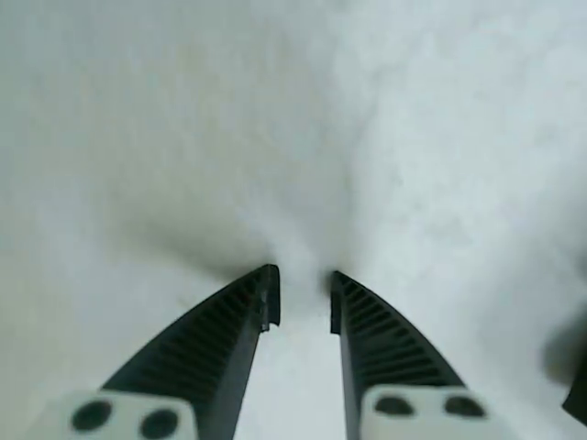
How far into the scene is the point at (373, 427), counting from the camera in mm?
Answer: I'd say 71 mm.
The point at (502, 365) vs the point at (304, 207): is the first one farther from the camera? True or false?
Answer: true
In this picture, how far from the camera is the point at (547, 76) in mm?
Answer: Estimated at 115 mm.
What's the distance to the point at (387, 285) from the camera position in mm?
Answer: Looks like 143 mm.
